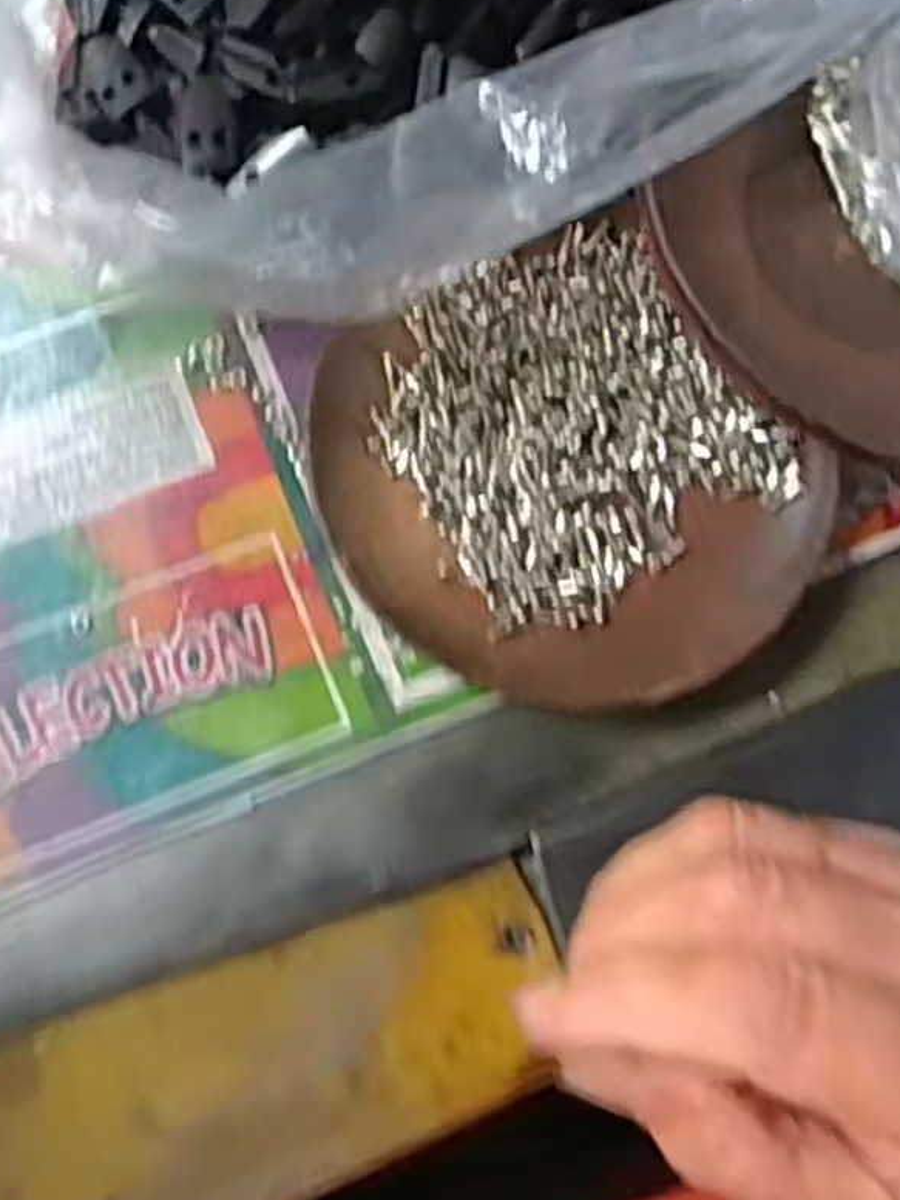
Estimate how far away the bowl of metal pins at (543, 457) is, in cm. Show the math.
Endpoints: (416, 301), (718, 683)
Physical span ≈ 11.0 cm
Span in pixels = √((718 - 416)² + (683 - 301)²) = 487 px
Focal length ≈ 1180 px
Depth = focal length · physical span / span in pixels = 1180 · 11.0 / 487 = 26.7 cm
